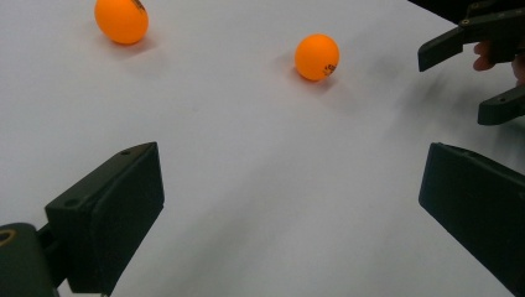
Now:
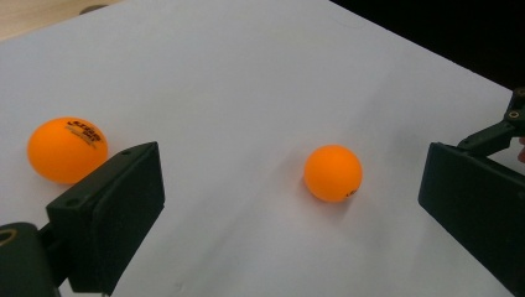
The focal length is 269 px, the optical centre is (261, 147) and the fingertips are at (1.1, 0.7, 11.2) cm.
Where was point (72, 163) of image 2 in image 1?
[126, 20]
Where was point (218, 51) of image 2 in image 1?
out of view
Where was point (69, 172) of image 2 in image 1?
[125, 27]
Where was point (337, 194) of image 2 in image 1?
[320, 71]
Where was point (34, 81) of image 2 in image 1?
out of view
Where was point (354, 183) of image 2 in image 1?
[333, 60]
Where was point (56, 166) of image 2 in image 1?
[115, 21]
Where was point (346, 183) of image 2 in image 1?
[326, 61]
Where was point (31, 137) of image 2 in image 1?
[98, 1]
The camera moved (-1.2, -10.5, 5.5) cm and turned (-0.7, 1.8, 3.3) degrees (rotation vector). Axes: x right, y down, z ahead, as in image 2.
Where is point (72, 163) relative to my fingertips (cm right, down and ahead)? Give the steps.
Same point in image 1: (126, 20)
Lens distortion: small
Without the rotation = (126, 20) rotated by (0.7, -1.8, -3.3) degrees = (107, 22)
Shift in y = 22 - 163 = -141 px
Pixels from centre = 22 - 147 = -125 px
Depth = (focal length * move down - pixels from centre * move ahead) / shift = (269 * (-10.5) - (-125) * 5.5) / (-141) = (-2824.5 - (-687.5)) / (-141) = -2137 / (-141) = 15.2 cm
Right of the camera = (x - centre x) * depth / focal length = (72 - 261) * 15.2 / 269 = -10.7 cm
Down from the camera = (y - centre y) * depth / focal length = (163 - 147) * 15.2 / 269 = 0.9 cm
Offset = (right, down, depth) - fingertips = (-10.7, 0.9, 15.2) - (1.1, 0.7, 11.2) = (-11.8, 0.2, 4.0) cm
Would the fingertips close on that exact spot? no
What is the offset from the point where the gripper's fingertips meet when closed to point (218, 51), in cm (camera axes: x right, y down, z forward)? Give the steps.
Same point in image 1: out of view, so can't triangulate
Depth by eye ~ 27.7 cm
Right of the camera = (x - centre x) * depth / focal length = (218 - 261) * 27.7 / 269 = -4.4 cm
Down from the camera = (y - centre y) * depth / focal length = (51 - 147) * 27.7 / 269 = -9.9 cm
Offset = (right, down, depth) - fingertips = (-4.4, -9.9, 27.7) - (1.1, 0.7, 11.2) = (-5.5, -10.6, 16.5) cm
Would the fingertips close on that exact spot? no
